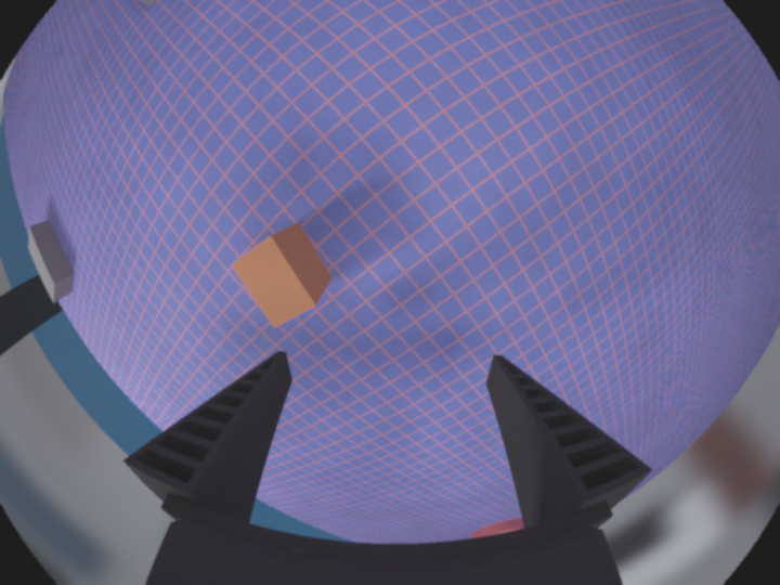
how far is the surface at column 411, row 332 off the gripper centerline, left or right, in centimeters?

Right 1.1 centimeters.

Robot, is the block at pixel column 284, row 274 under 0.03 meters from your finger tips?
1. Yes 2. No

2. No

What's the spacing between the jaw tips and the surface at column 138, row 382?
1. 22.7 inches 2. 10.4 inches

2. 10.4 inches

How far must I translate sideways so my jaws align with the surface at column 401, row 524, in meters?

Right 0.015 meters.

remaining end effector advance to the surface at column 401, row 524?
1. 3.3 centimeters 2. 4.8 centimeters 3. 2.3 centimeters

1. 3.3 centimeters

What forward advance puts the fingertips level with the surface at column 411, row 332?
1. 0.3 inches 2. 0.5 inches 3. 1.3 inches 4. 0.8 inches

3. 1.3 inches

